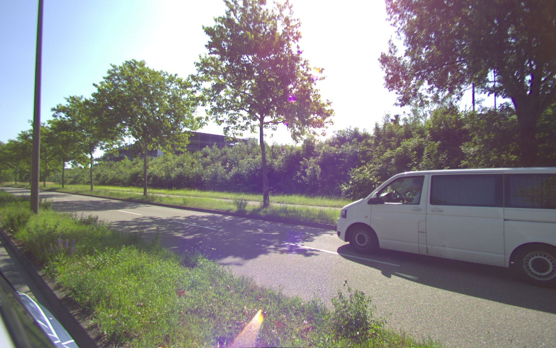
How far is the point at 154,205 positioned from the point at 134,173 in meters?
39.7

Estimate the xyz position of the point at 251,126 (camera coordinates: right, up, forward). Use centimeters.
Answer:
(-141, 289, 1833)

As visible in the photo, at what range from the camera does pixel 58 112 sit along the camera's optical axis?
33085 mm

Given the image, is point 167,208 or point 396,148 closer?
point 167,208

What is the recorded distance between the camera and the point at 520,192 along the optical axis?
4777mm

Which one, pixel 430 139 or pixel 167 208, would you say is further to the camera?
pixel 430 139

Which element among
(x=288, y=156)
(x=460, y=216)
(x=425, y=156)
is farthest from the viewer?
(x=288, y=156)

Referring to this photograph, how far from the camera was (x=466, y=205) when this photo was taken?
523 cm

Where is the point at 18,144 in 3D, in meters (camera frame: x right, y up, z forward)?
(-56.57, 6.21, 64.14)

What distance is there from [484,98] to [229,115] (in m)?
15.7

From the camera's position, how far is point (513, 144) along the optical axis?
14.8 meters

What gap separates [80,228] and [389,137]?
26.7 m

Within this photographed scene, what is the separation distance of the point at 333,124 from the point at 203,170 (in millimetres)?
28450

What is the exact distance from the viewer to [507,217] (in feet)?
15.6

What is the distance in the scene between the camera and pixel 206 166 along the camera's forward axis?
4272 centimetres

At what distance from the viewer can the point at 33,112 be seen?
32.4 ft

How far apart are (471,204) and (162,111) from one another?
23718 mm

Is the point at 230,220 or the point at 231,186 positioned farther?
the point at 231,186

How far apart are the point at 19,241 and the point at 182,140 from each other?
21.2 m

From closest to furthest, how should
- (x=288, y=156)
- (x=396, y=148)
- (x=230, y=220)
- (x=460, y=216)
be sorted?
(x=460, y=216) < (x=230, y=220) < (x=396, y=148) < (x=288, y=156)

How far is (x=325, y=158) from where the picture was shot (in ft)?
91.1

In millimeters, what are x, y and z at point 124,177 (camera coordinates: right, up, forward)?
(-30244, -968, 58391)

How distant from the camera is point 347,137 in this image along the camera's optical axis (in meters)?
30.8
